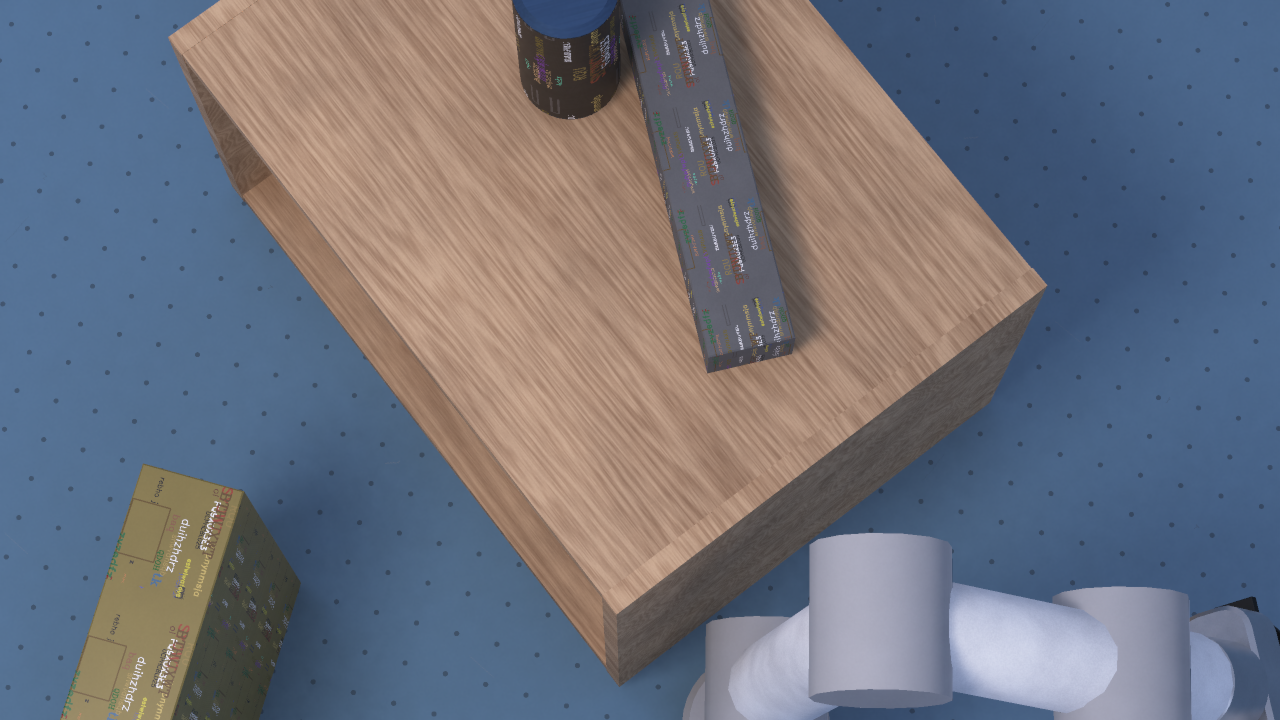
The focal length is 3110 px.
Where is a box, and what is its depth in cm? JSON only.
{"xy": [707, 182], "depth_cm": 159.3}
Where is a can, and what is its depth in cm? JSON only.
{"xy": [568, 54], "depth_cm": 153.6}
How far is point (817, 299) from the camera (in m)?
1.616
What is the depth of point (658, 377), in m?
1.606
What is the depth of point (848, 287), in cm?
161.8
